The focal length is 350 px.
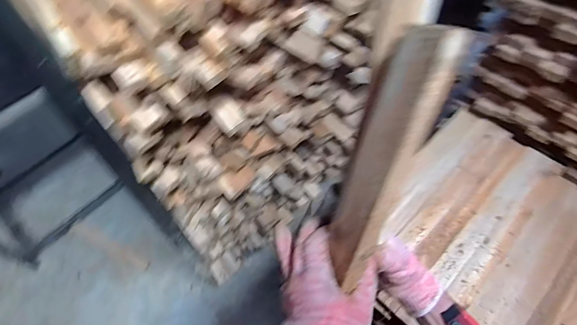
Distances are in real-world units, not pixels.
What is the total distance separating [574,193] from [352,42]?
56.5 cm

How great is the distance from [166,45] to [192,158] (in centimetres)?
28.1

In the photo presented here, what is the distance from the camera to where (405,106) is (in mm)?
284

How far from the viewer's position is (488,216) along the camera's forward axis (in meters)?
0.71

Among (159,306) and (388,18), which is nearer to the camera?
(388,18)

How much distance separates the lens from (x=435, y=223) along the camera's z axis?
70.1 cm

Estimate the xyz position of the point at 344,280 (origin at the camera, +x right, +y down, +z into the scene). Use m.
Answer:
(0.055, 0.114, 0.340)

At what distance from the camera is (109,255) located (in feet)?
5.03

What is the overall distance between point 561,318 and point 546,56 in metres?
0.47

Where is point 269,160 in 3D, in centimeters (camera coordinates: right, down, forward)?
(-5.0, -0.5, 93.4)

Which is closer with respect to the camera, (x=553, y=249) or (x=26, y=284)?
(x=553, y=249)

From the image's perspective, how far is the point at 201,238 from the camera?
3.205 feet

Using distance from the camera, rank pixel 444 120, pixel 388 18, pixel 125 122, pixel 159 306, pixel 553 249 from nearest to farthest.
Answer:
pixel 388 18, pixel 125 122, pixel 553 249, pixel 444 120, pixel 159 306

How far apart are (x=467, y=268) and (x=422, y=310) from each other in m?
0.28

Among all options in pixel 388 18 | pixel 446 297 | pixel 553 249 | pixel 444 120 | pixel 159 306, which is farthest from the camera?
pixel 159 306

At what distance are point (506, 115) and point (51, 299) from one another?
5.994 ft

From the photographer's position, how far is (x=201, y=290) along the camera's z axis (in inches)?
55.82

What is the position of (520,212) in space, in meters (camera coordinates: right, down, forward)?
(0.474, 0.102, 0.718)

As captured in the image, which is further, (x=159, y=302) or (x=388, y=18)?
(x=159, y=302)

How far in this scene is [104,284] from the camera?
4.886ft

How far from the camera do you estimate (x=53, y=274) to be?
1562 millimetres

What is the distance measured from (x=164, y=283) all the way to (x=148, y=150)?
105.6 cm

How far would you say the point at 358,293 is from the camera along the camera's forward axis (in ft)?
1.14
